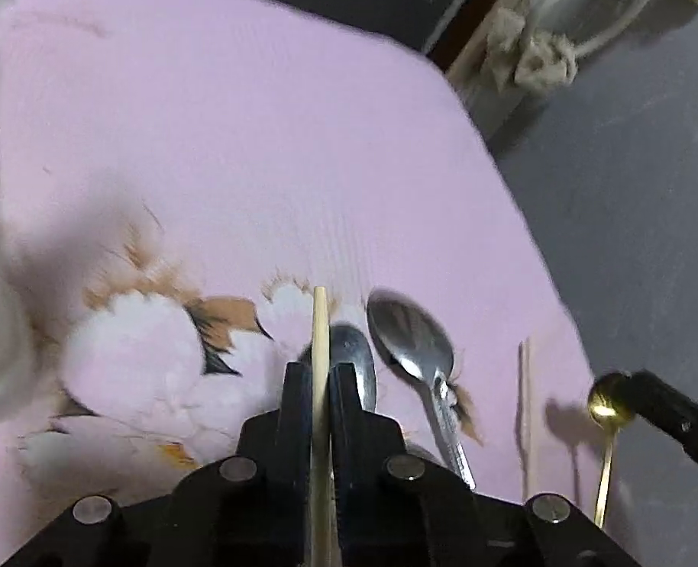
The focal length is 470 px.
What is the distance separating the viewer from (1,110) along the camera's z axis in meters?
0.163

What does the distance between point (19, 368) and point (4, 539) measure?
0.056 meters

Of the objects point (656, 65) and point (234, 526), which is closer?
point (234, 526)

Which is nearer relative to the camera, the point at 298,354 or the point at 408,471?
the point at 408,471

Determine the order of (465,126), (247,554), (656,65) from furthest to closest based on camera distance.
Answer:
(656,65) → (465,126) → (247,554)

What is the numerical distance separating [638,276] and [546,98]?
388 mm

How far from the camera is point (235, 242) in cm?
19.8

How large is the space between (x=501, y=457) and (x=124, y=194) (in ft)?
0.678

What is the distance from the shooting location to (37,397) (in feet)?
0.427

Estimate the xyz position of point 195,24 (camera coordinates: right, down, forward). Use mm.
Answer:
(-99, -170, 263)

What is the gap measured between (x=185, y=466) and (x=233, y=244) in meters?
0.096

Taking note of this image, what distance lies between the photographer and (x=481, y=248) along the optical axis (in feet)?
0.941

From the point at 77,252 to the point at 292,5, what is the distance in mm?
1006

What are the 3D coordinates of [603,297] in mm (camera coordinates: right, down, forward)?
(423, 29, 701)

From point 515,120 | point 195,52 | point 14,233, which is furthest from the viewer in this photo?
point 515,120

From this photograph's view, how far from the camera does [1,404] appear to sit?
11.4 centimetres

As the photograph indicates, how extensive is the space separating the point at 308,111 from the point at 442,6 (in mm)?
1045

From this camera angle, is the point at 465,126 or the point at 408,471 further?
the point at 465,126

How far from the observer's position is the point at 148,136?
7.95 inches

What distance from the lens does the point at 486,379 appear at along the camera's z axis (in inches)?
9.03

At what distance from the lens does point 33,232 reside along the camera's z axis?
0.499ft

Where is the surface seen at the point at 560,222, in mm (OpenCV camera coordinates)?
(383, -105, 787)

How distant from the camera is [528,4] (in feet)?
2.178
